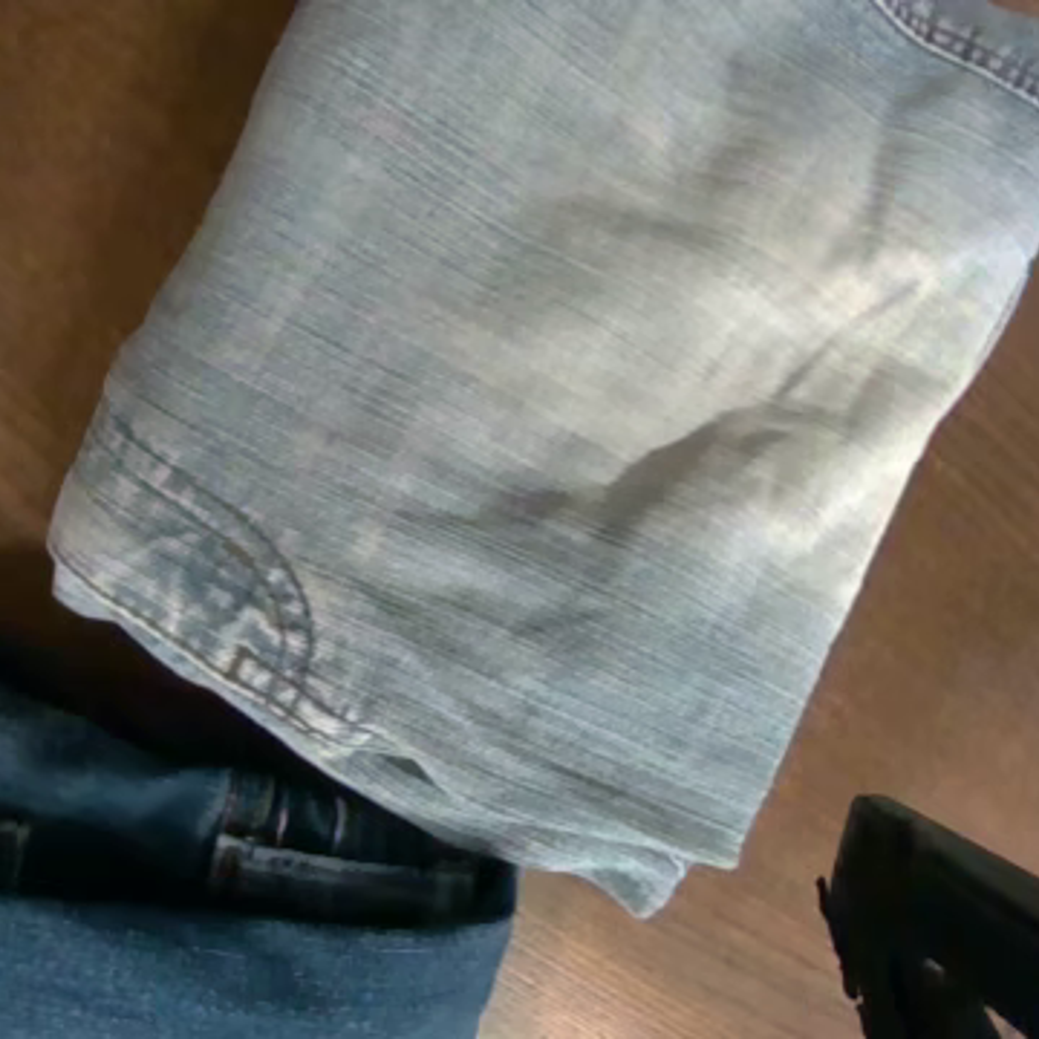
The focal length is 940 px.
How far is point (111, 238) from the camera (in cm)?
23.8
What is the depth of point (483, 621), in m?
0.207
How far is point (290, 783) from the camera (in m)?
0.213
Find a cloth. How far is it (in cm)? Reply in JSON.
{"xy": [555, 350], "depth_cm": 20.8}
